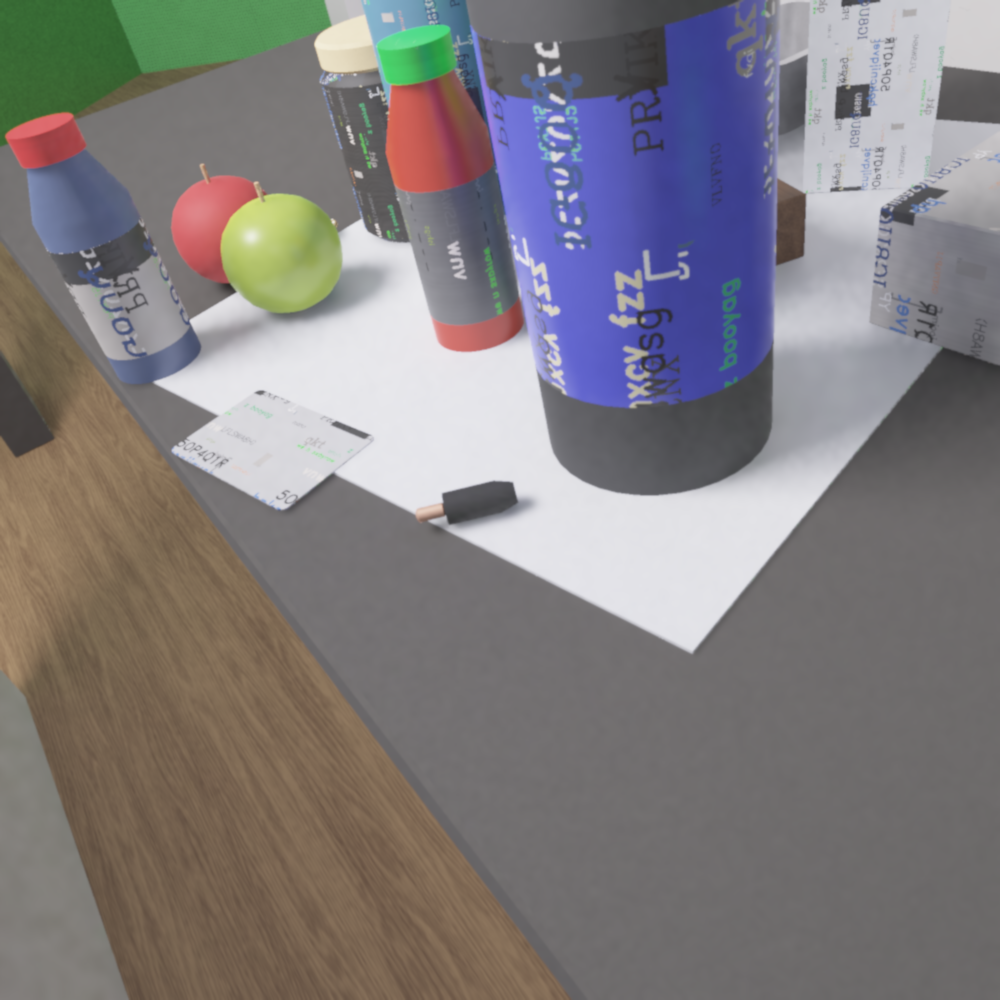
### Identify the one closer to the camera: the bottle seen at 103,253 or the plug seen at 471,502.
the plug

### Tell me the distance from the viewpoint to the card seen at 272,448. (in centimeters)
38.9cm

### What distance is the spot at pixel 278,954 from the camera at in centimeters?
88.1cm

### What depth does the camera see the spot at pixel 25,126 at in centimeters?
39.9cm

